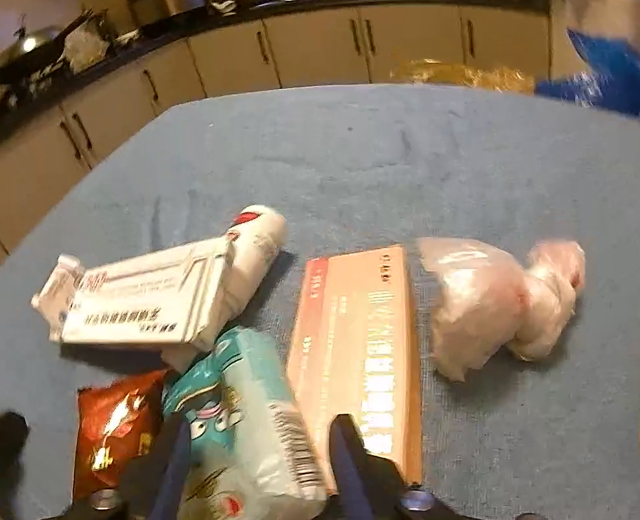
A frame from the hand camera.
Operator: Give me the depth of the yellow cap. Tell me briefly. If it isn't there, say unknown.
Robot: unknown
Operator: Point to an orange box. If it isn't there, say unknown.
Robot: (356, 353)
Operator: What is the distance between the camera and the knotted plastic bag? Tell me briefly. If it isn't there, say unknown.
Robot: 128 mm or so.
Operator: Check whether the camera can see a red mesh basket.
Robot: no
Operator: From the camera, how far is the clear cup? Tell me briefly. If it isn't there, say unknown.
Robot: unknown
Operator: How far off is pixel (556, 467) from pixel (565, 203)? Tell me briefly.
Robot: It's about 191 mm.
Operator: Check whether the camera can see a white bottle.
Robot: yes
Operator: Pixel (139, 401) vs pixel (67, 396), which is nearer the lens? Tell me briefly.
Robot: Closer: pixel (139, 401)
